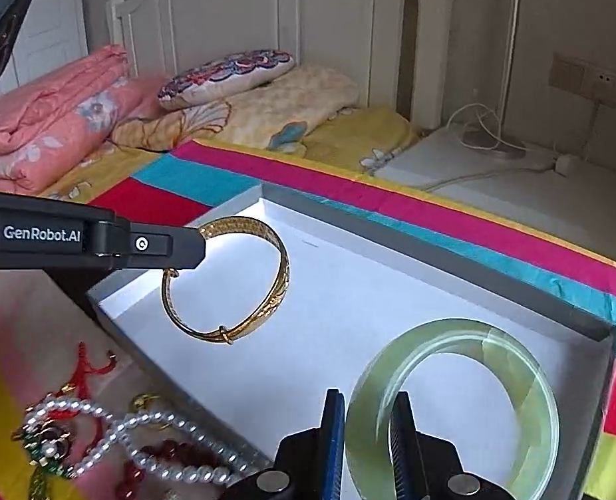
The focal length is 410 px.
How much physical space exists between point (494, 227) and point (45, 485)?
38.1 cm

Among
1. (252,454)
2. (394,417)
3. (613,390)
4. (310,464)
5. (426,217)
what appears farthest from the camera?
(426,217)

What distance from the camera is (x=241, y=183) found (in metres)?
0.42

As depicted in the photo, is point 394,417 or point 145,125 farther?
point 145,125

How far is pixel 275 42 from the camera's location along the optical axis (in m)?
1.17

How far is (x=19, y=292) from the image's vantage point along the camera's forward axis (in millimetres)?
307

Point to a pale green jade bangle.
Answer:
(537, 416)

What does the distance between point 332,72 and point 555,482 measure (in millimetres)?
1109

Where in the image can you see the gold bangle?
(275,291)

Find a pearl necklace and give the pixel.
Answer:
(149,436)

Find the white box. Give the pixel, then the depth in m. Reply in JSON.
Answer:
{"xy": [395, 296], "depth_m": 0.262}

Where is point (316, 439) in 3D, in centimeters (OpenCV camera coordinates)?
(0.1, 4.5, 9.0)

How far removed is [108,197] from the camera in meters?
0.43

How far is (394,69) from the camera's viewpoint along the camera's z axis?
1002 millimetres

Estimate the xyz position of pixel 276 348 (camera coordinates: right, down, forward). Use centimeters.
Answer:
(-1.9, 5.7, 23.4)

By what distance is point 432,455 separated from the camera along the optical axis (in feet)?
0.26

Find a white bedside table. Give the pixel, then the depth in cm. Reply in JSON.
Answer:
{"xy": [547, 189], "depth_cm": 69.0}

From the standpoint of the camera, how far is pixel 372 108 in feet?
3.47

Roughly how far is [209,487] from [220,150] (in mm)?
412

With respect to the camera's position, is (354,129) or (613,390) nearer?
(613,390)

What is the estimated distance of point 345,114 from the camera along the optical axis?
102.7cm

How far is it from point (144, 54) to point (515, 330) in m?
1.83
